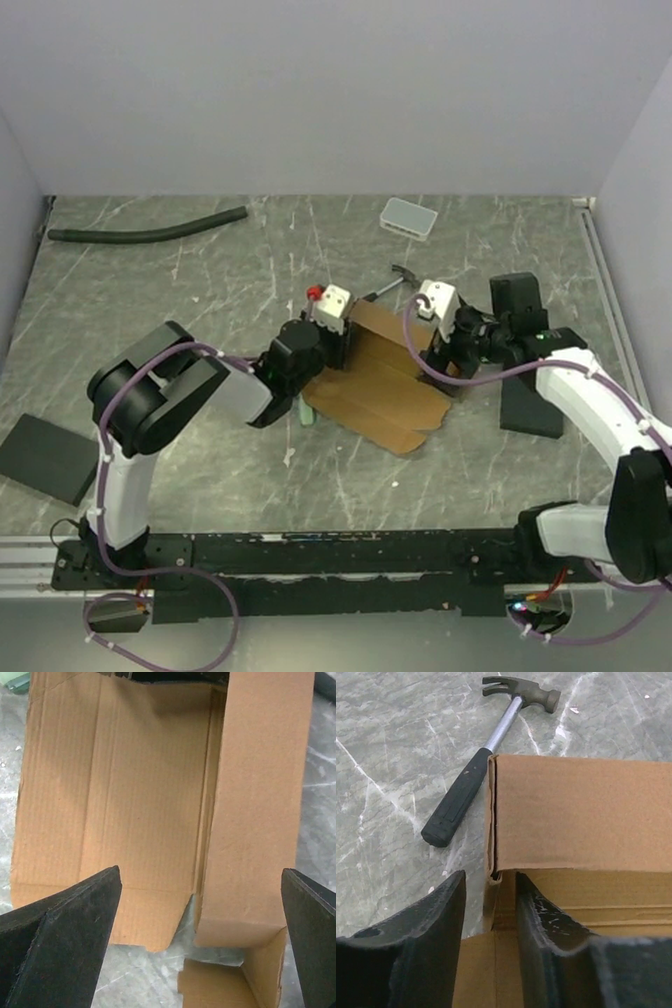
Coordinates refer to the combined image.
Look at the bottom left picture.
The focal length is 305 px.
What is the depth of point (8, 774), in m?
0.236
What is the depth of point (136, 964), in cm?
24.4
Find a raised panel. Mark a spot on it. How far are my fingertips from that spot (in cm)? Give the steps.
Where the fingertips would meet: pixel (200, 876), depth ≈ 14.9 cm
Raised panel: pixel (257, 811), depth ≈ 16.5 cm
Forward = object depth - fingertip depth = 16.5 - 14.9 = 1.6 cm
Right of the fingertips ≈ 3.0 cm
Down from the fingertips ≈ -3.3 cm
Straight-line distance = √(forward² + right² + down²) = √(1.6² + 3.0² + (-3.3)²) = 4.7 cm
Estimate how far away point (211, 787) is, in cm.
25.4
